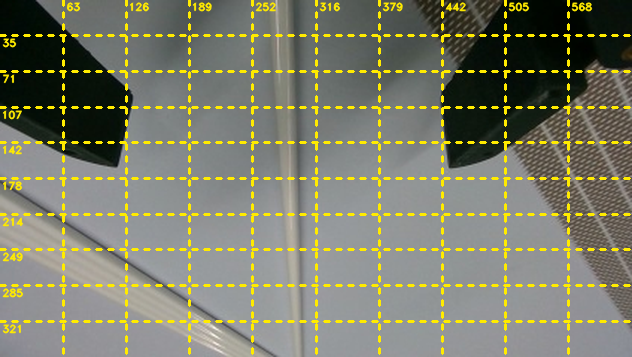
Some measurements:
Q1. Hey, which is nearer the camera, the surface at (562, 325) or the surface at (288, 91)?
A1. surface at (288, 91)

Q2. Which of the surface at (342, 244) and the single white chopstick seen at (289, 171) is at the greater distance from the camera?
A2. surface at (342, 244)

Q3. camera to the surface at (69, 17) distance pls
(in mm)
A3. 101

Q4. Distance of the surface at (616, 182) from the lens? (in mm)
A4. 132

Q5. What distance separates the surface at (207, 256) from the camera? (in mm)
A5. 154

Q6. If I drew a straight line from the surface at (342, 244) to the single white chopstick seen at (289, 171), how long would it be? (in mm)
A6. 45

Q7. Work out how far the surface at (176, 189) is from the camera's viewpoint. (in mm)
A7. 134

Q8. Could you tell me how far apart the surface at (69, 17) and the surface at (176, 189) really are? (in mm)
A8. 68

